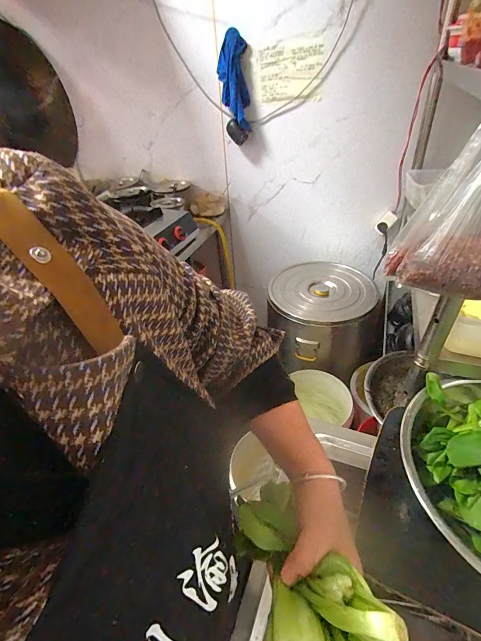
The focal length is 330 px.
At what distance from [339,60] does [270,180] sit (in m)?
0.531

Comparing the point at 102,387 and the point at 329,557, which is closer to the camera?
the point at 102,387

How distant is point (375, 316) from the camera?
1.324 meters

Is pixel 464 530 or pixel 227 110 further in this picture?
pixel 227 110

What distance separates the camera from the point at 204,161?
158.8cm

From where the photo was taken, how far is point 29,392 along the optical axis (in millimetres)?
162

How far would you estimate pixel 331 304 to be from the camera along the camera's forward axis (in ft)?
4.593

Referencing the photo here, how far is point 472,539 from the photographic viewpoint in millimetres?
509

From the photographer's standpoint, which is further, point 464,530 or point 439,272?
point 464,530

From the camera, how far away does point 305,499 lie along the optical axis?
33.8 centimetres

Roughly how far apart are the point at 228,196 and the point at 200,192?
144 mm

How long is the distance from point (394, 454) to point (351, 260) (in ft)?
3.626

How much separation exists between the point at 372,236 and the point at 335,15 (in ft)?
2.695

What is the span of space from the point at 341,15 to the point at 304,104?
0.920ft

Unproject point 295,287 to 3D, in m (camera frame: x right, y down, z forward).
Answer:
(0.249, -0.151, 1.499)

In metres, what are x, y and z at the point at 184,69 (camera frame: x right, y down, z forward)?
(-0.234, -1.056, 1.397)

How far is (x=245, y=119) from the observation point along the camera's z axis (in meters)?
1.417

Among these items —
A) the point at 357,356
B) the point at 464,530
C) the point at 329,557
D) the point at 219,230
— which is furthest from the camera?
the point at 219,230

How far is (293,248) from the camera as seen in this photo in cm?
165.2

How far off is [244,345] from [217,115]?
54.92 inches

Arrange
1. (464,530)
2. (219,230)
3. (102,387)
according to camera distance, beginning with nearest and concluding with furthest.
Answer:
(102,387)
(464,530)
(219,230)

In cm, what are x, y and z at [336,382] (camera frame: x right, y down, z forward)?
(40.2, 26.2, 139.4)

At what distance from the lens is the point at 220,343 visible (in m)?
0.379
